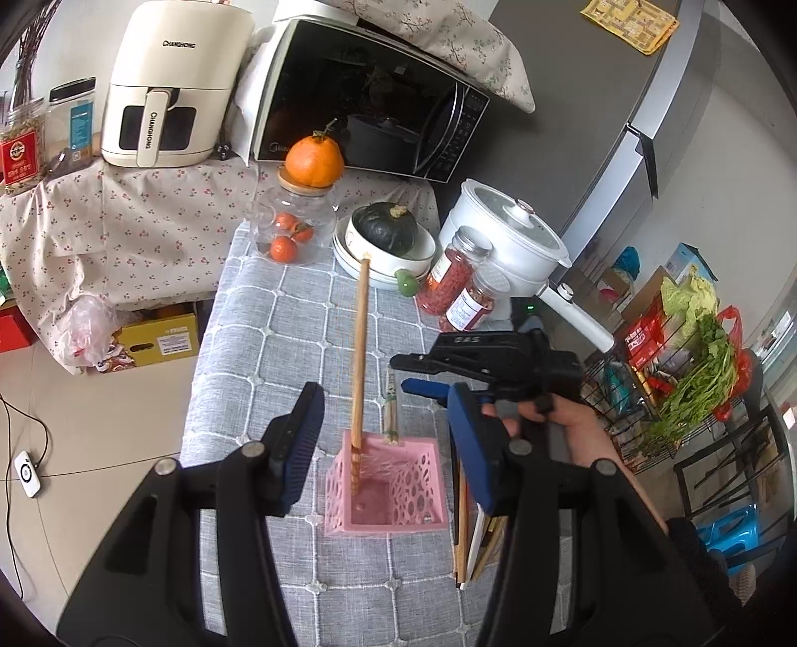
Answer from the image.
Can you tell whether the dark squash at 388,225 is broader than 220 millimeters?
no
Give me the depth of the dark squash at 388,225. Give it in mm.
approximately 450 millimeters
Could you estimate how far the pink perforated utensil holder at 402,490 is from the camera? Give it in mm.
approximately 245 millimeters
